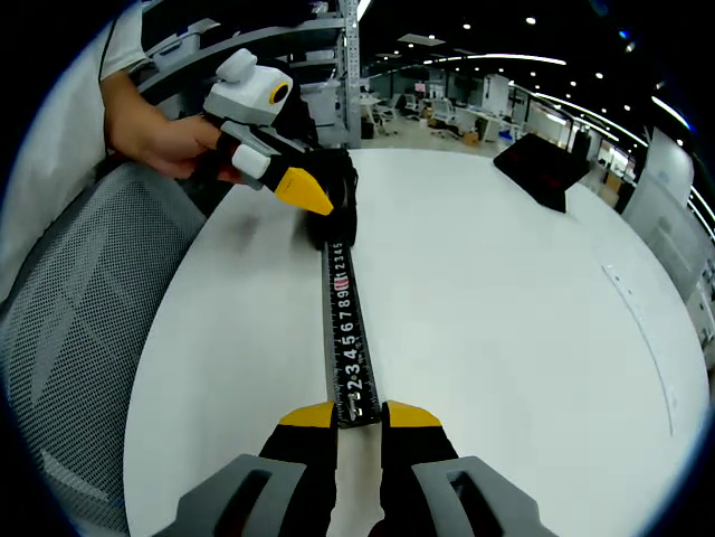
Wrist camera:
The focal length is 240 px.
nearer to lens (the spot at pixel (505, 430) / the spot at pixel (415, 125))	the spot at pixel (505, 430)
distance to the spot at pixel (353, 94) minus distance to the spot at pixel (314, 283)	0.54 m
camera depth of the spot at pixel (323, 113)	1.00 m
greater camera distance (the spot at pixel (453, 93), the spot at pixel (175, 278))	the spot at pixel (453, 93)
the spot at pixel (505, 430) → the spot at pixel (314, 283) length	0.19 m
